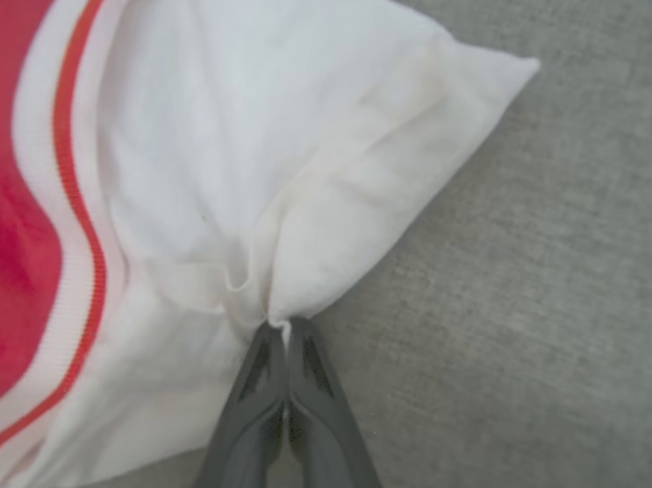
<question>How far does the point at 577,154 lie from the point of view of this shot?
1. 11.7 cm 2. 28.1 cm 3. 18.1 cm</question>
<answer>1. 11.7 cm</answer>
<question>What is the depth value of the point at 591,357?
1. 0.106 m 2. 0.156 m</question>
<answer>1. 0.106 m</answer>
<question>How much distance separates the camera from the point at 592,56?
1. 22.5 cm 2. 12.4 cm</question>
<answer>2. 12.4 cm</answer>
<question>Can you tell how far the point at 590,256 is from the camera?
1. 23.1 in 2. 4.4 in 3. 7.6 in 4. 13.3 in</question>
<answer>2. 4.4 in</answer>
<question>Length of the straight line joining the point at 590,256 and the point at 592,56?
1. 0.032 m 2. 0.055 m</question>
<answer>2. 0.055 m</answer>
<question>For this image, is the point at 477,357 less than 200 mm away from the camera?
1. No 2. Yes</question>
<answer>2. Yes</answer>
